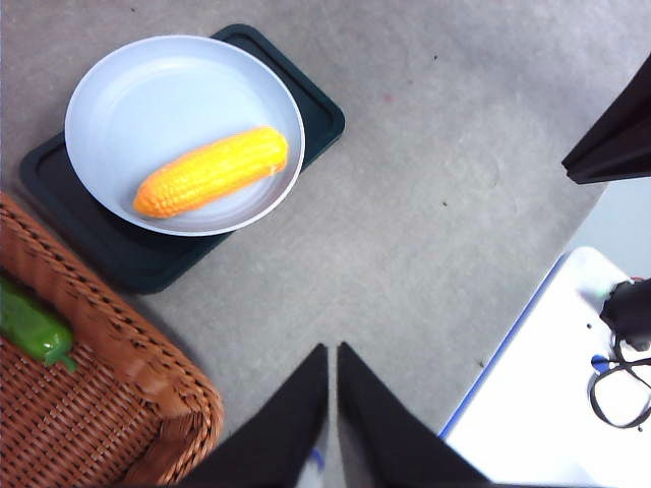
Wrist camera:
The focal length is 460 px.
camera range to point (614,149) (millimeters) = 167
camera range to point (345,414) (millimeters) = 99
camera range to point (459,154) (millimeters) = 518
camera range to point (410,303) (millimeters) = 444
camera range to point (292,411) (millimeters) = 86
